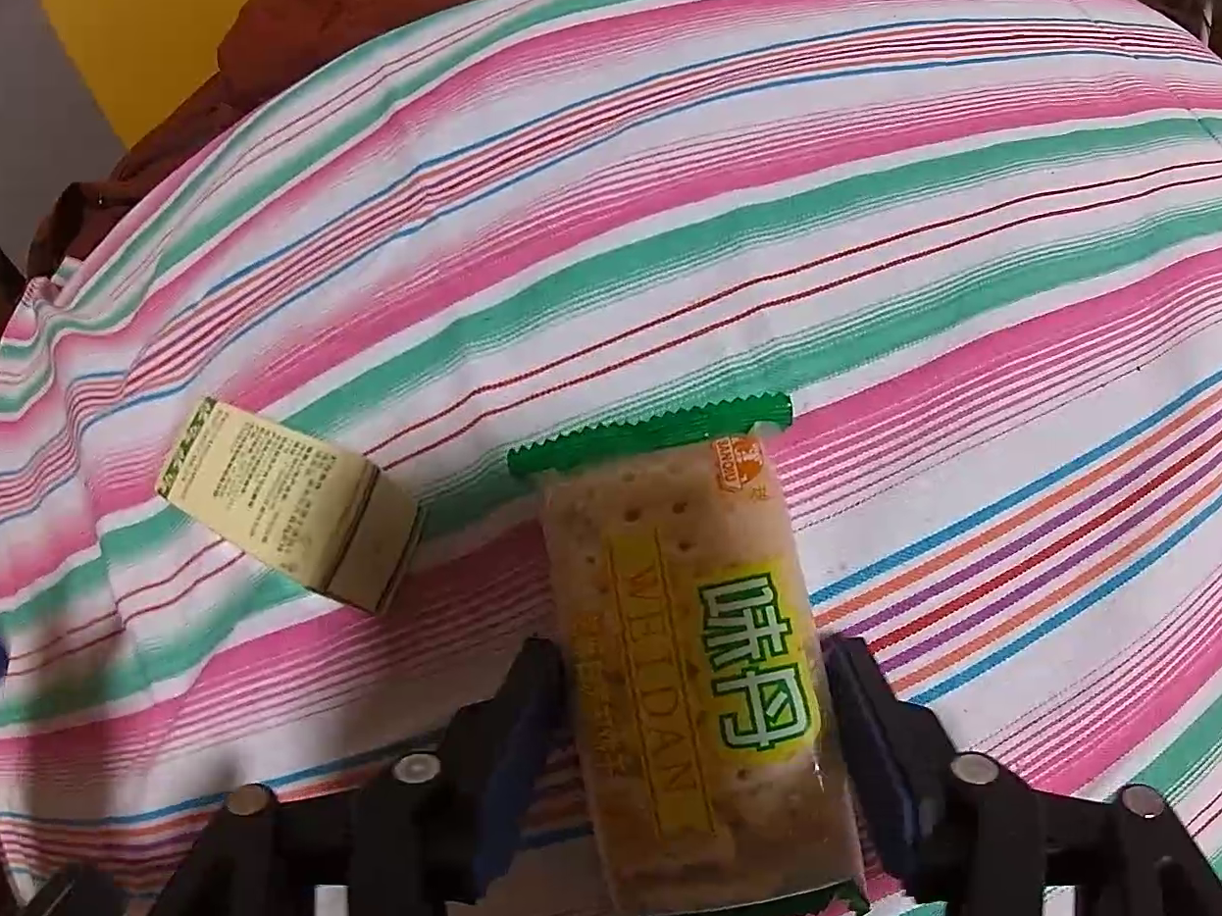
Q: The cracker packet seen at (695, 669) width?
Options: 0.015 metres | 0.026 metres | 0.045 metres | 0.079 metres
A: 0.045 metres
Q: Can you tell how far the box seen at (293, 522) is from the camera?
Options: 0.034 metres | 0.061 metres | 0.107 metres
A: 0.107 metres
